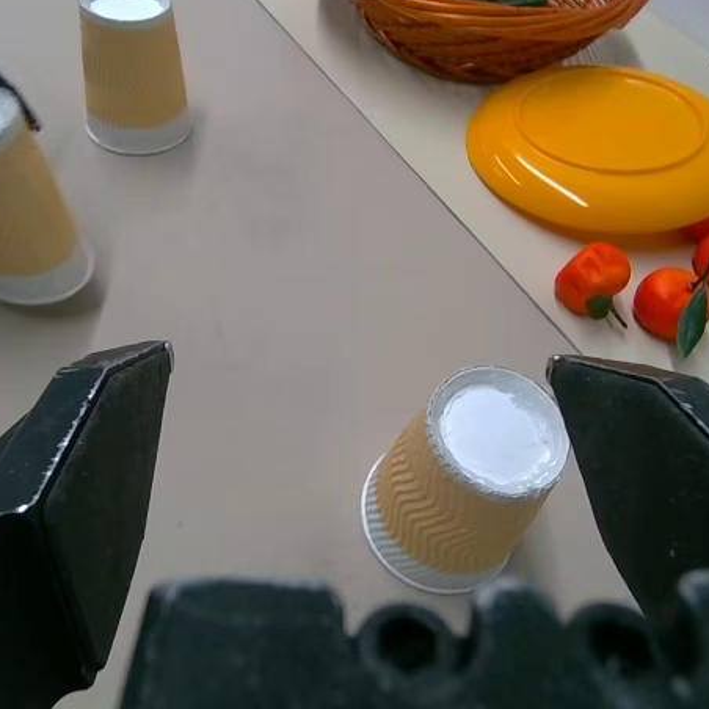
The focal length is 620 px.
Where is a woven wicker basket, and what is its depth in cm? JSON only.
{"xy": [457, 38], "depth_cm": 46.8}
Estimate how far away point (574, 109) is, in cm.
44.8
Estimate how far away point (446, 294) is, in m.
0.374
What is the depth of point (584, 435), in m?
0.092
